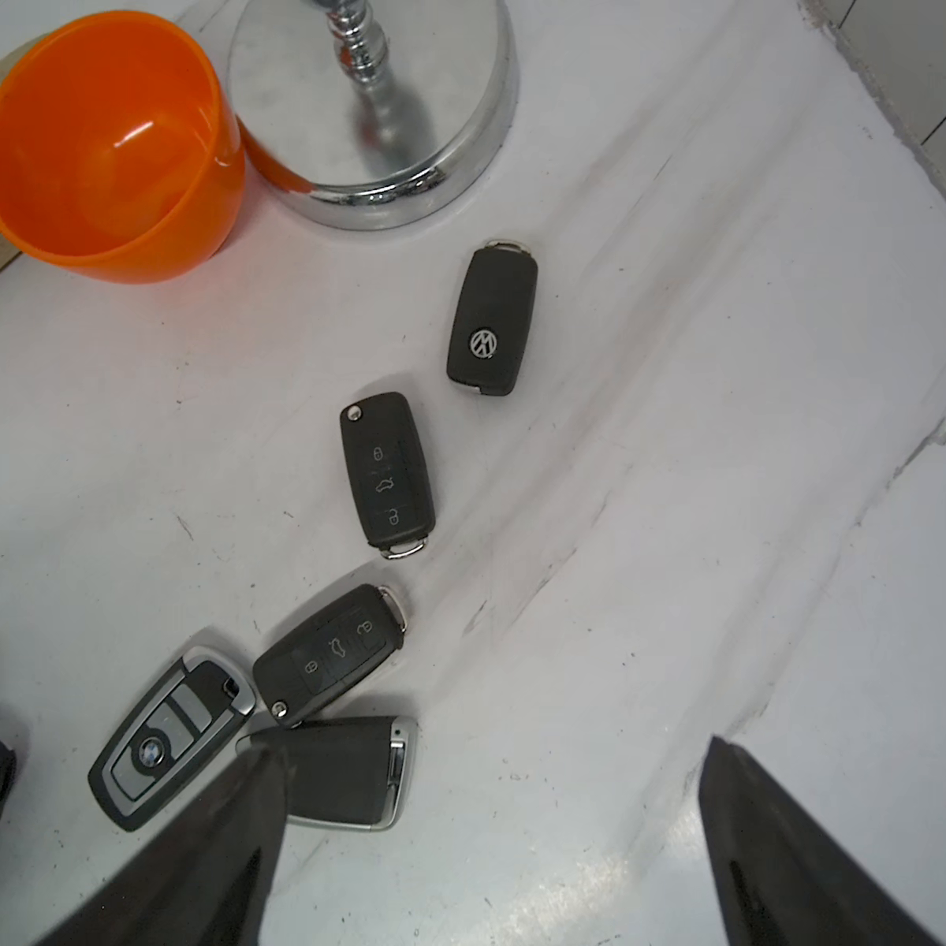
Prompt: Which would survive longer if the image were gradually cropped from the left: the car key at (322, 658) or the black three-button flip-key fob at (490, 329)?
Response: The black three-button flip-key fob.

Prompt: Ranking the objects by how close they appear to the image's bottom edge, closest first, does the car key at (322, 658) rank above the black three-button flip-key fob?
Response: Yes.

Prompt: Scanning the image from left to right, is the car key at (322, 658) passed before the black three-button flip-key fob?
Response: Yes.

